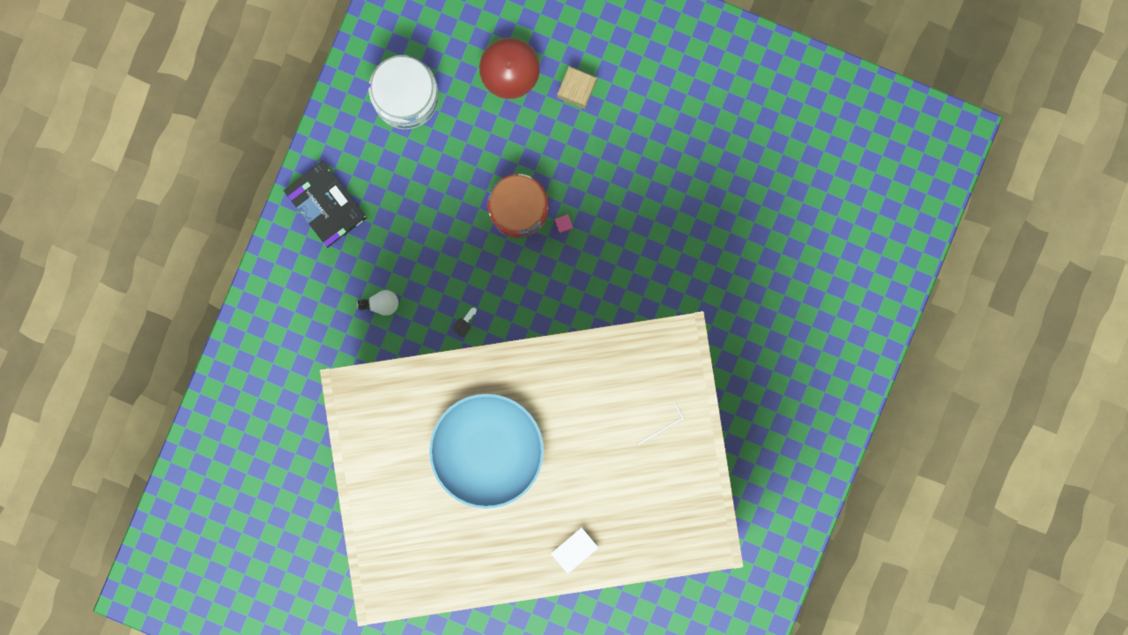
The scene depth at the hex key at pixel (665, 428) is 332 cm.
The distance between the lens and the block at pixel (563, 224) is 388 cm.
The estimated distance from the hex key at pixel (665, 428) to the box at pixel (325, 204) is 75 cm.
The camera sees the box at pixel (325, 204) at a depth of 387 cm.
